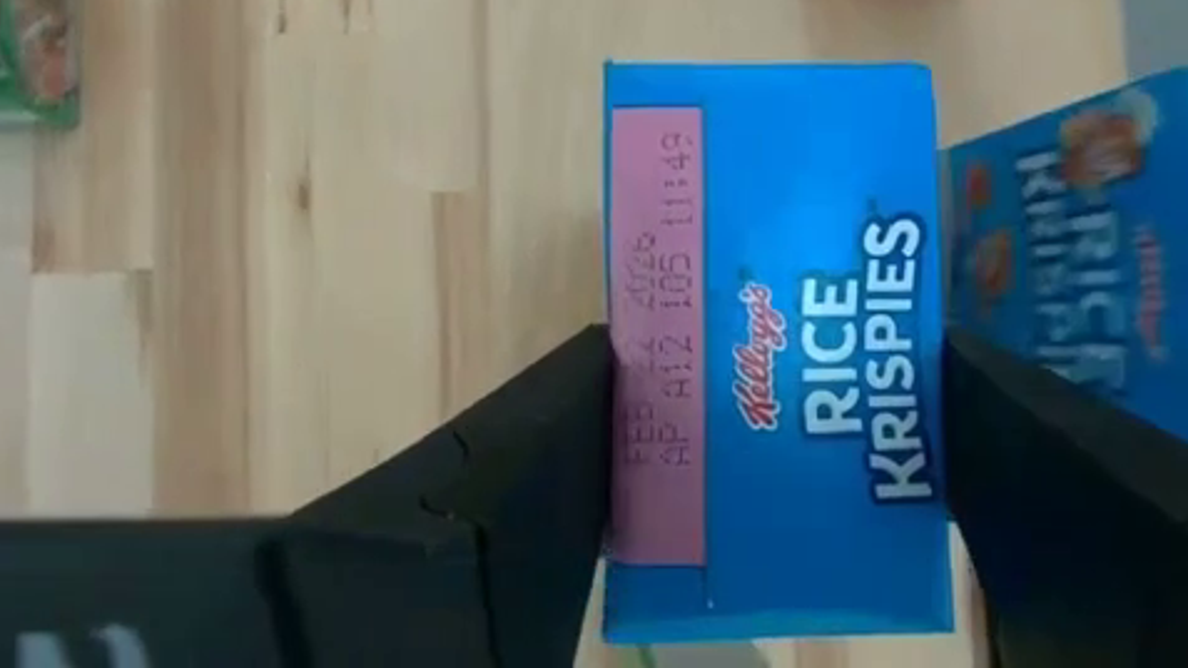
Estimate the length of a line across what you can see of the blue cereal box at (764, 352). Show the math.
Real size ≈ 3.9 cm
Endpoints: (616, 352), (940, 352)
Apparent size = 940 - 616 = 324 px
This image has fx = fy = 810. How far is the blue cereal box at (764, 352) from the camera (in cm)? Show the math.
Depth = focal length · real size / apparent size = 810 · 3.9 / 324 = 9.8 cm
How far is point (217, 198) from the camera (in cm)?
33.6
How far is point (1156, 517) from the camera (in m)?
0.06
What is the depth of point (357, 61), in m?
0.35
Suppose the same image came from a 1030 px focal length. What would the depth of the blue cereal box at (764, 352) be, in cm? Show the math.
Depth = focal length · real size / apparent size = 1030 · 3.9 / 324 = 12.4 cm
